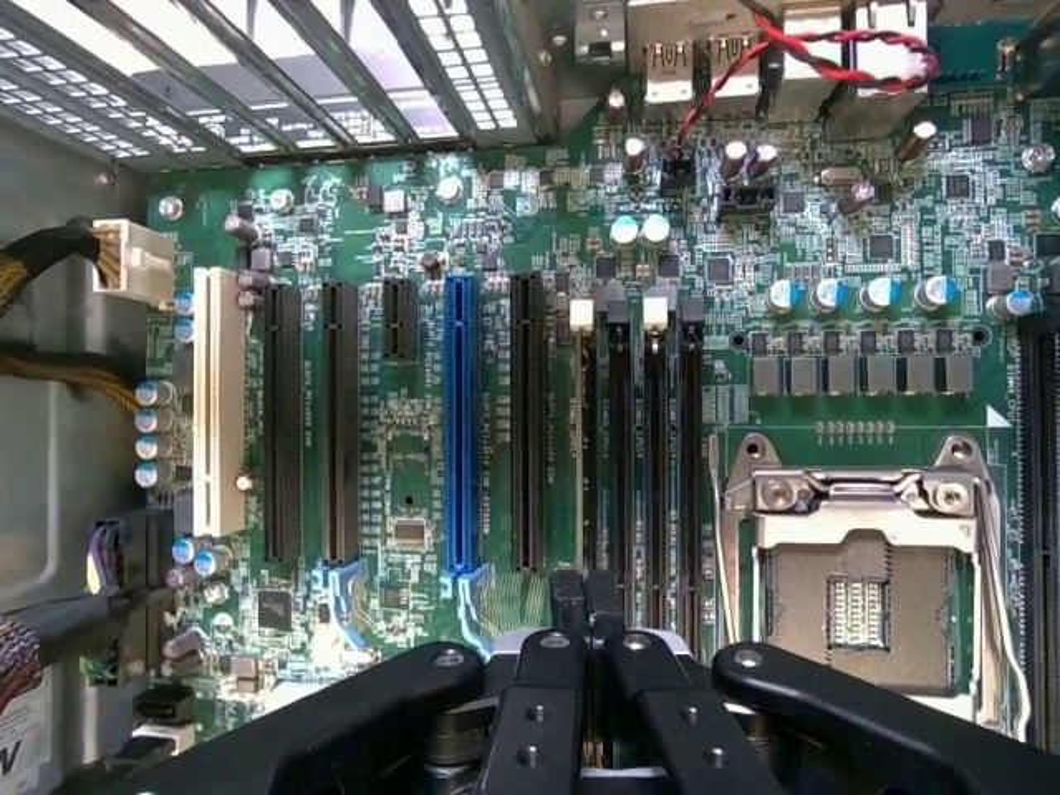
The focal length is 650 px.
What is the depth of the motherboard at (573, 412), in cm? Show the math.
Actual size ≈ 27.0 cm
Opposite edges: (143, 412), (1021, 412)
Apparent size = 1021 − 143 = 878 px
Distance = focal length × actual size / apparent size = 650 × 27.0 / 878 = 20.0 cm
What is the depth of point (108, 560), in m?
0.190
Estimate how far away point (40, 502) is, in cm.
19.5
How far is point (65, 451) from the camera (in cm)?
20.2
